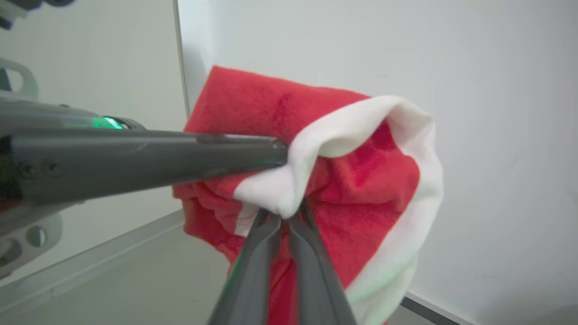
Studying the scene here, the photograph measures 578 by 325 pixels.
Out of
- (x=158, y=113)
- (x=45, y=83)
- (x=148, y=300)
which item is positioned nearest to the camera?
(x=45, y=83)

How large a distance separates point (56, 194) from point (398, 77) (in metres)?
0.572

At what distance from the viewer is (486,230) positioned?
0.460m

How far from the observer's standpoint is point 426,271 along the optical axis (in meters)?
0.576

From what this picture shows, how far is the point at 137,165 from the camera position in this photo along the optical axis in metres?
0.069

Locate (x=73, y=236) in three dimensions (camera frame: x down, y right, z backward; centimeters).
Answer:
(16.1, -60.7, -60.7)

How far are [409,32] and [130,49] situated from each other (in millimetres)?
752

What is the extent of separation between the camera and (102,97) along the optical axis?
62.0 cm

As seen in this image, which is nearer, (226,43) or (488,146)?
(488,146)

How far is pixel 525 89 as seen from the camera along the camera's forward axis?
356 millimetres

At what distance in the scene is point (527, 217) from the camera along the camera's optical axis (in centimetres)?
40.6

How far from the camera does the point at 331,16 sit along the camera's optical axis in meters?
0.534

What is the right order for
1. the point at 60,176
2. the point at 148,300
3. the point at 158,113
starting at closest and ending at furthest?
the point at 60,176
the point at 148,300
the point at 158,113

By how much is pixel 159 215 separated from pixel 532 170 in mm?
1039

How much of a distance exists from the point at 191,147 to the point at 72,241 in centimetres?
81.4

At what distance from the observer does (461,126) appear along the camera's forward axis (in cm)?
43.4

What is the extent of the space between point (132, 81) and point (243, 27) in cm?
39.3

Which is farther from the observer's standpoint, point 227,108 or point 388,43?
point 388,43

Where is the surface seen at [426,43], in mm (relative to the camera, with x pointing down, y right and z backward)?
(-274, 279, -428)

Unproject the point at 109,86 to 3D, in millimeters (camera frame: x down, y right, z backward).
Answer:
(-270, -516, -626)

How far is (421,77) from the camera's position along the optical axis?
0.453 meters

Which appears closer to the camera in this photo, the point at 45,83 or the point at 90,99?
the point at 45,83

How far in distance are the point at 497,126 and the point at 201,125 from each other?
0.534 metres
